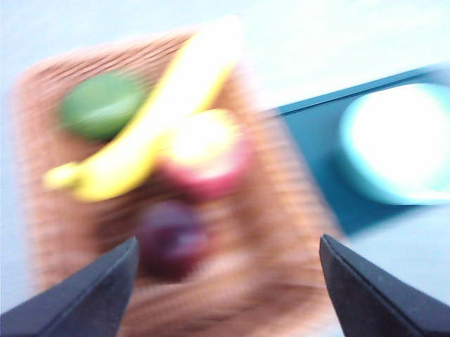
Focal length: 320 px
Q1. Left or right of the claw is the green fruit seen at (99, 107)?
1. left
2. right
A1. 1

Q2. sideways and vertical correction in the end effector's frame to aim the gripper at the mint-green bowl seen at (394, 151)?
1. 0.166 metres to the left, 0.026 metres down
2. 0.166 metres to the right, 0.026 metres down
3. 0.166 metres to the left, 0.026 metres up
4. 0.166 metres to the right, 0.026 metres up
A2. 2

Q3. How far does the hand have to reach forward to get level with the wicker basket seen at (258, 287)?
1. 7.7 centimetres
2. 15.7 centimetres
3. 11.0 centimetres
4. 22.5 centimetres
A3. 3

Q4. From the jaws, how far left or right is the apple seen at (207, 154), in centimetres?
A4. 1.9 centimetres to the left

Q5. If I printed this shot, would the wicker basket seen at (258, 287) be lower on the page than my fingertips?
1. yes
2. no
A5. 1

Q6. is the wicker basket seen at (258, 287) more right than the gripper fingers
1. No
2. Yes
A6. 2

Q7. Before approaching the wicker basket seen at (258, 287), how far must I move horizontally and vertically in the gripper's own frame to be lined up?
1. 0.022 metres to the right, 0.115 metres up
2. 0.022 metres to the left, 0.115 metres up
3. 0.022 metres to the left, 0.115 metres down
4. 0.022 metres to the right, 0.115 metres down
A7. 4

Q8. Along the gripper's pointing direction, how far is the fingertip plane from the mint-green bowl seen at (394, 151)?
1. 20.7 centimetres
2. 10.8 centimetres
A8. 1

